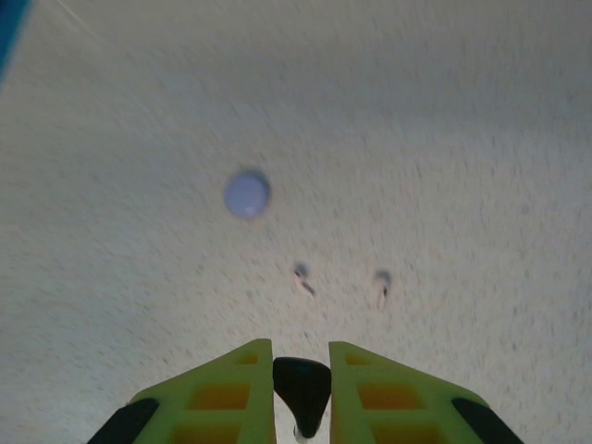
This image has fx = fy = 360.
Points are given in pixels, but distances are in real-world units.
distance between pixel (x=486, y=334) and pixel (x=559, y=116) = 23 cm
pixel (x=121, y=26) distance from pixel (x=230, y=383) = 58 cm
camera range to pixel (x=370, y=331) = 35 cm
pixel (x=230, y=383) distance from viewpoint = 7 cm
